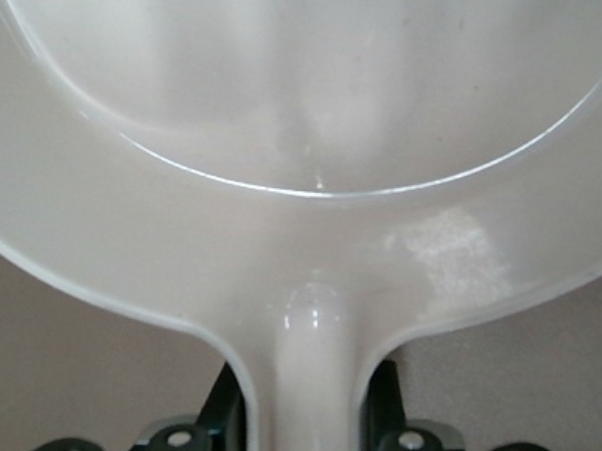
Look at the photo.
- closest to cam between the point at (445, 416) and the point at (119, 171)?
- the point at (119, 171)
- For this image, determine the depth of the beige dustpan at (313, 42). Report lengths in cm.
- 17.8 centimetres
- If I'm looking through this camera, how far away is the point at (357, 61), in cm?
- 17.8 centimetres
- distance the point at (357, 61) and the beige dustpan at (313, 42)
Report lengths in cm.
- 1.4 centimetres
